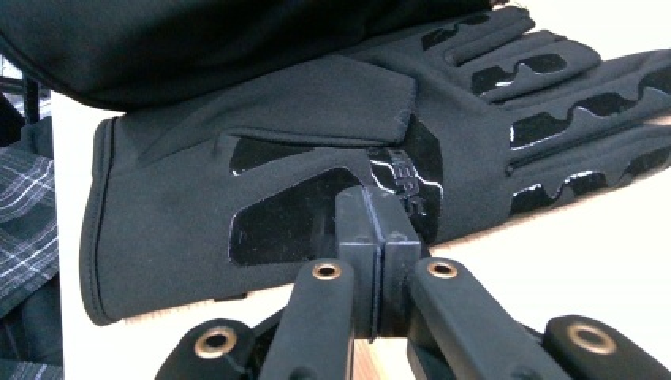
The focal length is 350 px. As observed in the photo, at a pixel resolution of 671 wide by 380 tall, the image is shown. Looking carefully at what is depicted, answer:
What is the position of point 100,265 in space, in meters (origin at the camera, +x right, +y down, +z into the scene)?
(-0.080, 0.026, 0.117)

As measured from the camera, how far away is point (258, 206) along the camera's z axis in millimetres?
124

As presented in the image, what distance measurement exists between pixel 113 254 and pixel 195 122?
0.224 feet

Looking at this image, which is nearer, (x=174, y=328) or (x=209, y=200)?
(x=174, y=328)

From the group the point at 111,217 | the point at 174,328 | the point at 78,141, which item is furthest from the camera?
the point at 78,141

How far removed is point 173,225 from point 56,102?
0.369ft

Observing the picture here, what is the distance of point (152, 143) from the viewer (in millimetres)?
154

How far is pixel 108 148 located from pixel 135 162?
0.050 ft

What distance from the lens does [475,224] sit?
11.9 centimetres

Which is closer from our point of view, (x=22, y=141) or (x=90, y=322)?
(x=90, y=322)

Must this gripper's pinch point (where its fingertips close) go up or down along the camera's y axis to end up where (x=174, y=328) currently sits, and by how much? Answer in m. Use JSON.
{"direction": "down", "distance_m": 0.037}

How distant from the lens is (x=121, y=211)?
0.425 feet

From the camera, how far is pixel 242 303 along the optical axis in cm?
11.1

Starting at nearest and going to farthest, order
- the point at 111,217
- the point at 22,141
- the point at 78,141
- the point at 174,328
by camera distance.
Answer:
the point at 174,328, the point at 111,217, the point at 78,141, the point at 22,141

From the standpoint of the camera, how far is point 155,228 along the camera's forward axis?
0.122 m

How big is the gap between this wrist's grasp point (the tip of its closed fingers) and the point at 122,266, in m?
0.083

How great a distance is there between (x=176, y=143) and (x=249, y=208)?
0.057 metres

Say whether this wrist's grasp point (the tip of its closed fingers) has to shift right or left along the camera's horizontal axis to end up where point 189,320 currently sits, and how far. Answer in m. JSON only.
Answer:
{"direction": "left", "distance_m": 0.055}

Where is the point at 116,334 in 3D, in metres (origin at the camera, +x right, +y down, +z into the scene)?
(-0.070, 0.046, 0.109)

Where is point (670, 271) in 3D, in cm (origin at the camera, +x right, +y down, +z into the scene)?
(10.7, 2.6, 10.9)

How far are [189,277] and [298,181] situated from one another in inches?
1.95

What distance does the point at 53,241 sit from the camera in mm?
221

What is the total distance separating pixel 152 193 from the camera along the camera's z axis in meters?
0.134

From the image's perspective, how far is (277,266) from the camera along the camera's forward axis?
11.4 centimetres

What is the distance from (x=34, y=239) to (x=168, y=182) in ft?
0.503

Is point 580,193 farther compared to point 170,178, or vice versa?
point 170,178

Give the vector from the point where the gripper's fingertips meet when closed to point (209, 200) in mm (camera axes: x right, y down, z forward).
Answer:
(-55, -3, 16)
